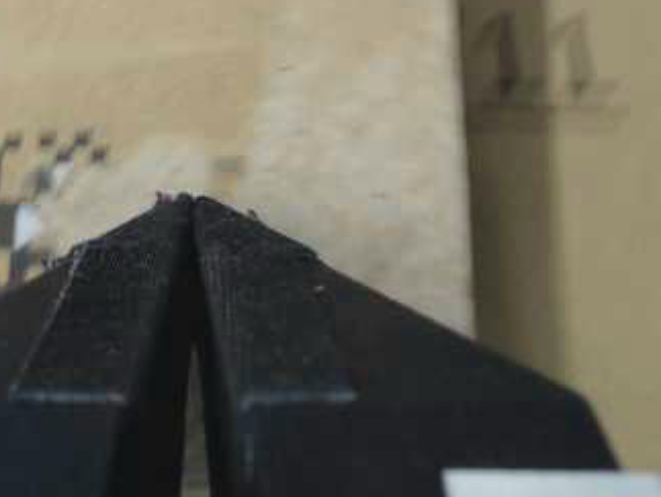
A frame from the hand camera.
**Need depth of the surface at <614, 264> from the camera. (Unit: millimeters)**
Measured from the camera, the surface at <614, 264> is 178 millimetres away.

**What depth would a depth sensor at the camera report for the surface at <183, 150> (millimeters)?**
From where the picture was taken, the surface at <183, 150> is about 174 millimetres away.

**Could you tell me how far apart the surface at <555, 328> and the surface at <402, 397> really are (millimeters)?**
distance from the surface at <555, 328> to the surface at <402, 397> is roughly 80 millimetres

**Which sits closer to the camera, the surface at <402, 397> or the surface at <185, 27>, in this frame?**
Of the surface at <185, 27> and the surface at <402, 397>, the one nearer the lens is the surface at <402, 397>.

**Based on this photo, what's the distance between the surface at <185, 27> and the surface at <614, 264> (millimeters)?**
As the crow flies, the surface at <185, 27> to the surface at <614, 264> is 66 millimetres.

